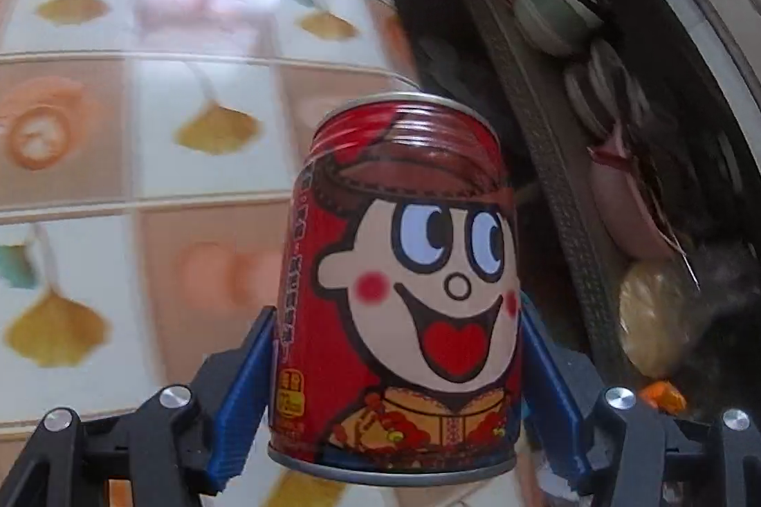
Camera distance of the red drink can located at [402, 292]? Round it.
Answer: 9cm
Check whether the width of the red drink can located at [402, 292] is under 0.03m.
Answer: no
